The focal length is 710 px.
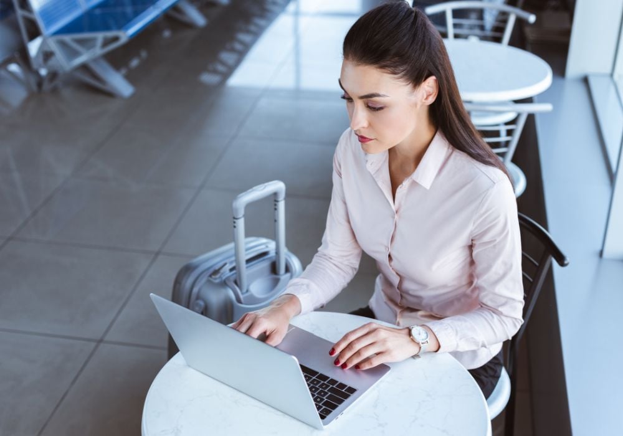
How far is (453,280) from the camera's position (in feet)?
5.27

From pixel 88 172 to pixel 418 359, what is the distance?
9.29 feet

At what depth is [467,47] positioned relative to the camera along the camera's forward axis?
10.7ft

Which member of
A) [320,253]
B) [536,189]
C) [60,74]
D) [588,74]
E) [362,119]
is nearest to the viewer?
[362,119]

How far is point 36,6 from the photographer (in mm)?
4406

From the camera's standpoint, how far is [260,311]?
1508mm

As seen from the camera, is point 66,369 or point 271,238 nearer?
point 66,369

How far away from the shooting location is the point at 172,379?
1371mm

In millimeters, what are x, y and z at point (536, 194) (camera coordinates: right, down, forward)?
(966, -101, 3055)

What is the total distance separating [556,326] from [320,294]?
0.88 metres

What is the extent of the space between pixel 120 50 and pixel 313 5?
1.98m

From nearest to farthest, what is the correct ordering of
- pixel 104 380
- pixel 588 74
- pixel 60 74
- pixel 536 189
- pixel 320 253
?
pixel 320 253 → pixel 104 380 → pixel 536 189 → pixel 588 74 → pixel 60 74

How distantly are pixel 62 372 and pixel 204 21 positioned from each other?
4.34 metres

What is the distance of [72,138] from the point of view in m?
4.20

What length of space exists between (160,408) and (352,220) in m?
0.64

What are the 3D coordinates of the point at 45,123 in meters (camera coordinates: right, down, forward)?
(-1.64, -0.59, 4.39)

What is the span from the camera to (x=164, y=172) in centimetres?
384

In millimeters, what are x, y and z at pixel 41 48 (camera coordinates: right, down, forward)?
(-1703, -1067, 4477)

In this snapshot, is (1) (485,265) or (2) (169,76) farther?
(2) (169,76)

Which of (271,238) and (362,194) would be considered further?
(271,238)

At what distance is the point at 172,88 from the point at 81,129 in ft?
2.73

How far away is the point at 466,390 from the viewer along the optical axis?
52.5 inches

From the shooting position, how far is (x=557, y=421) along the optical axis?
191 cm
